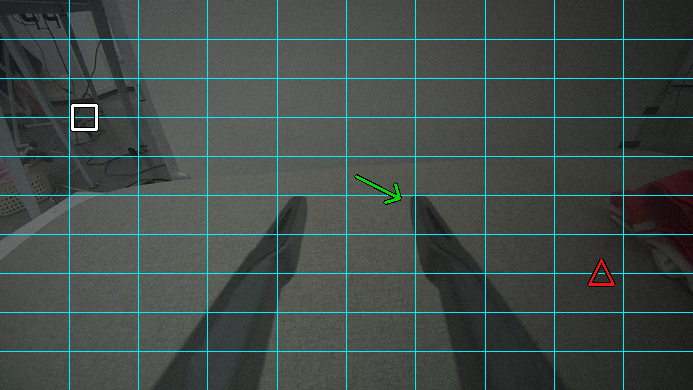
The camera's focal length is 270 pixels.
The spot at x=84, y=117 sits 185 centimeters from the camera.
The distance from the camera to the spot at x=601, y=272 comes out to 22 centimeters.
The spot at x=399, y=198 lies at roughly 32 centimeters from the camera.
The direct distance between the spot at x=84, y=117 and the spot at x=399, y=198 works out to 257 centimeters.
